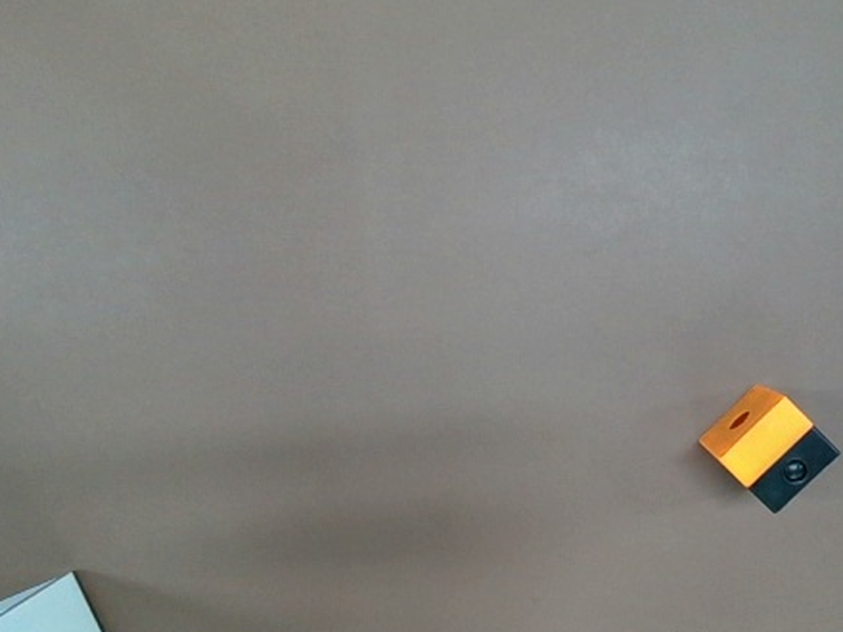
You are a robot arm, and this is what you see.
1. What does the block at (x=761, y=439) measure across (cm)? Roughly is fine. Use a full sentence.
The width of the block at (x=761, y=439) is 9 cm.
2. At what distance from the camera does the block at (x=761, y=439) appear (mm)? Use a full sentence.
The camera is separated from the block at (x=761, y=439) by 577 mm.
